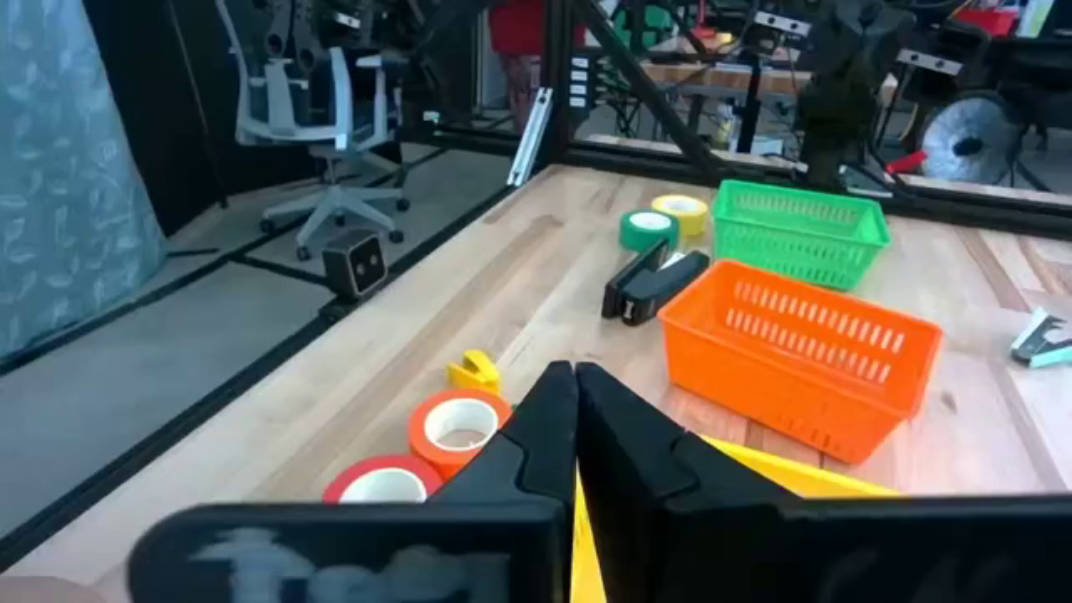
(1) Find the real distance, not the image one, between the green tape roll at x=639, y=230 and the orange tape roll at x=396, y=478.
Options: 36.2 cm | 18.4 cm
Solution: 36.2 cm
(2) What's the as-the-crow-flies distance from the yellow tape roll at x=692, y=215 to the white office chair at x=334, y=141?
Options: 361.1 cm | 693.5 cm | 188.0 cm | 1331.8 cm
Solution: 188.0 cm
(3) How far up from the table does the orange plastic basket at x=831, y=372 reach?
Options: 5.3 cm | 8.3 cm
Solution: 5.3 cm
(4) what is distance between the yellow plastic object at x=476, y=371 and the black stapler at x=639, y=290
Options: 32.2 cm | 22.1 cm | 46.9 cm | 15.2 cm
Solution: 15.2 cm
